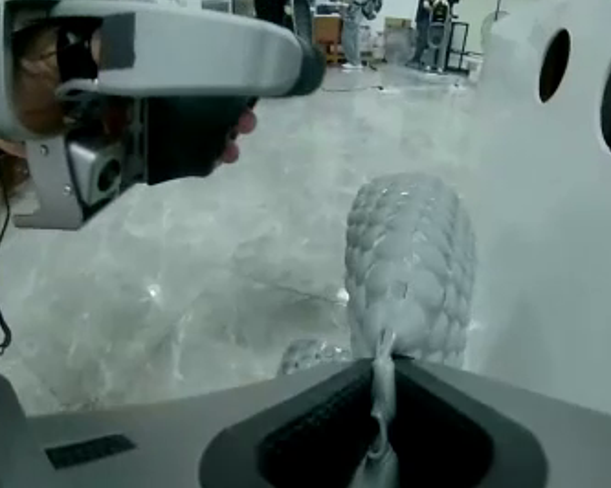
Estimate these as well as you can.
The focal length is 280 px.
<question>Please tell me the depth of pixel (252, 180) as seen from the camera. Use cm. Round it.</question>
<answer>96 cm</answer>
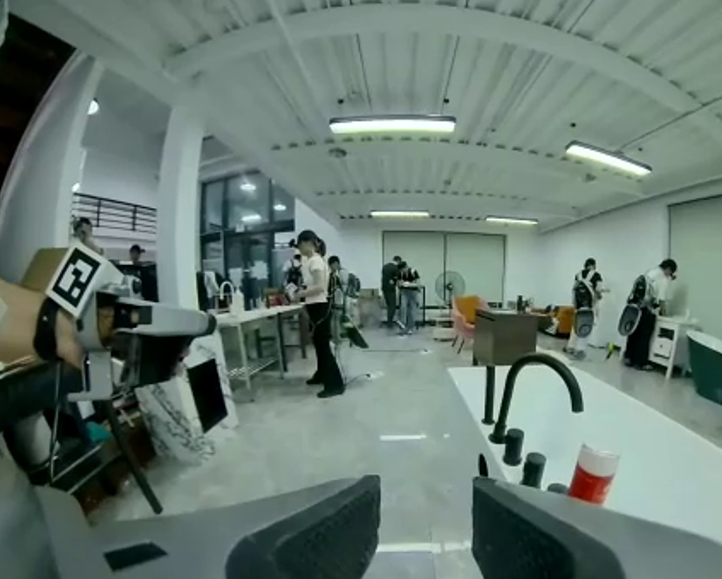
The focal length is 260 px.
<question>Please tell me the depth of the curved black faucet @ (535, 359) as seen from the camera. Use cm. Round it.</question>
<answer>46 cm</answer>
